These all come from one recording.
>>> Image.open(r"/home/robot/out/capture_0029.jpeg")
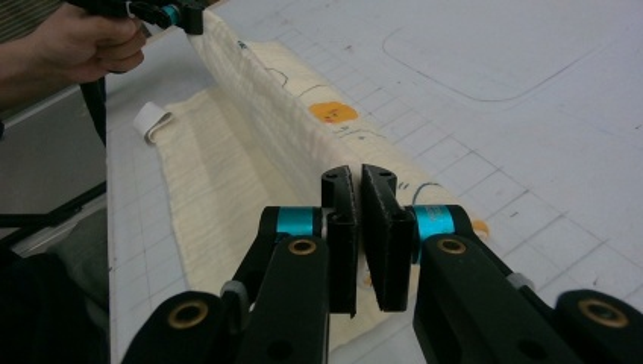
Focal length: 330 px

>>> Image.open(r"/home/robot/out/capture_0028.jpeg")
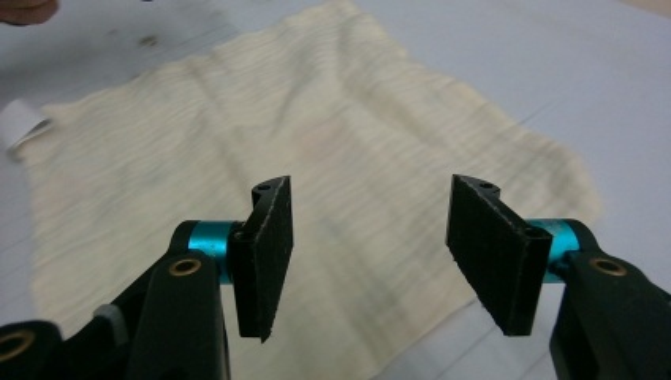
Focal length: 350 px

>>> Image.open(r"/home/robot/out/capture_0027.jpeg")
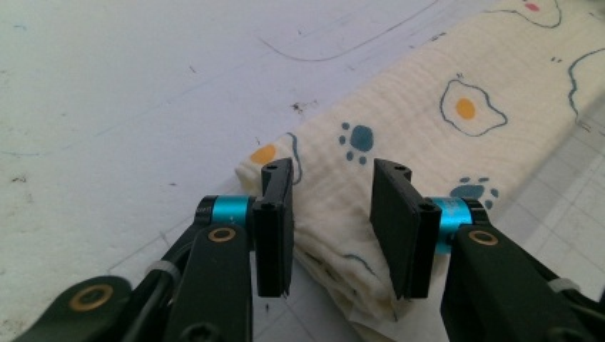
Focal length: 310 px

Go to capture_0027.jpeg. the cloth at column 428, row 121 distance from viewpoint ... 5 inches
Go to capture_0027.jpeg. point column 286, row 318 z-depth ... 4 inches
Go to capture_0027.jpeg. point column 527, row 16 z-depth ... 7 inches
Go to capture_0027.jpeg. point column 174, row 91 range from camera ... 6 inches
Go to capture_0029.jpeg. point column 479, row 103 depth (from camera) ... 9 inches
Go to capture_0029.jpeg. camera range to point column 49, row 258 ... 14 inches
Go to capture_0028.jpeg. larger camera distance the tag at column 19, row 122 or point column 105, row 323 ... the tag at column 19, row 122
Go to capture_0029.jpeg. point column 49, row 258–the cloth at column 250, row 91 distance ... 12 inches
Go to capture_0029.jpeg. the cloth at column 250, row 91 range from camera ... 9 inches
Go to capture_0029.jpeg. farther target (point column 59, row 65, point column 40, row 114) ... point column 40, row 114
